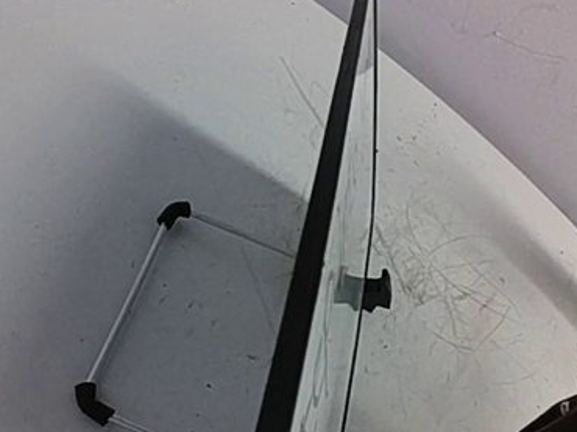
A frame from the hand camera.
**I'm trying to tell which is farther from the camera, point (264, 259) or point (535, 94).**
point (535, 94)

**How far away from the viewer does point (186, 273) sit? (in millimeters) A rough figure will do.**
340 millimetres

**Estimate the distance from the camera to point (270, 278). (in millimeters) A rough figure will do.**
368 millimetres

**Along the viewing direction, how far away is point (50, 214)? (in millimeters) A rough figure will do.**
320 millimetres

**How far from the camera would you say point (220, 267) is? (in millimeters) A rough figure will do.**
356 millimetres

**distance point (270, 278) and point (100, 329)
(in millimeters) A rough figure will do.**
127 millimetres

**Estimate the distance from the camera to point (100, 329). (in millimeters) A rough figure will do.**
289 millimetres

